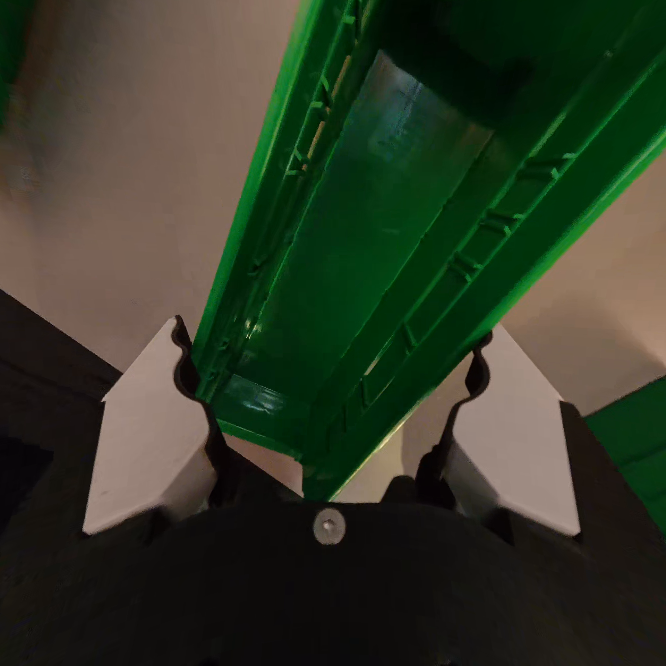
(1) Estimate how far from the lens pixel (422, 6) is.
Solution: 12.6 centimetres
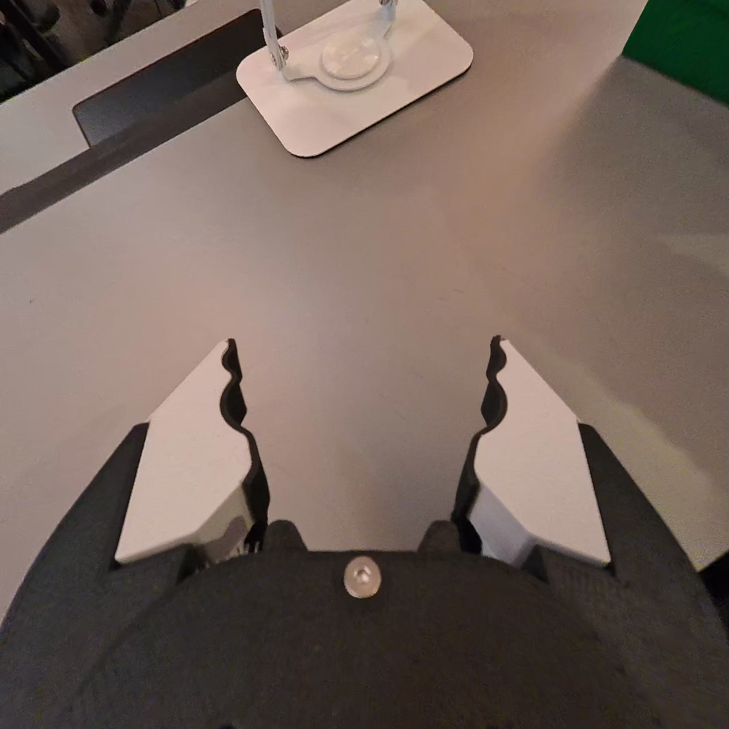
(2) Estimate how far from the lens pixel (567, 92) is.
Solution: 30.6 centimetres
